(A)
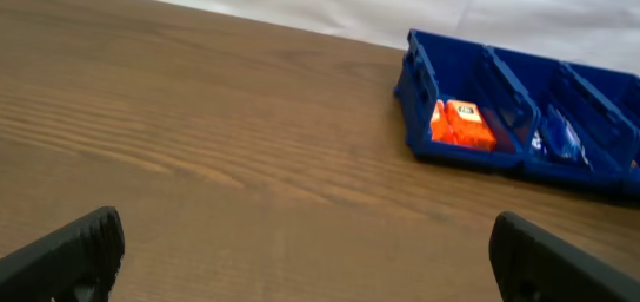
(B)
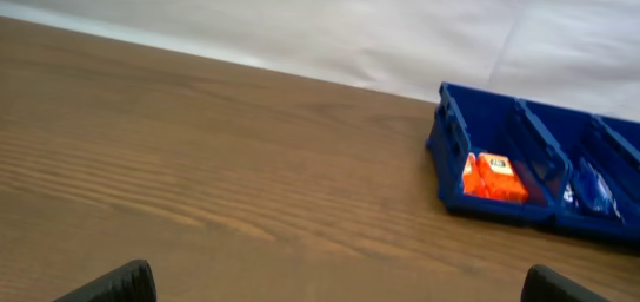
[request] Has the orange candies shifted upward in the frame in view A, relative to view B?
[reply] yes
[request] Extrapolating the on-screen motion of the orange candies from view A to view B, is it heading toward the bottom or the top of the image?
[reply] the bottom
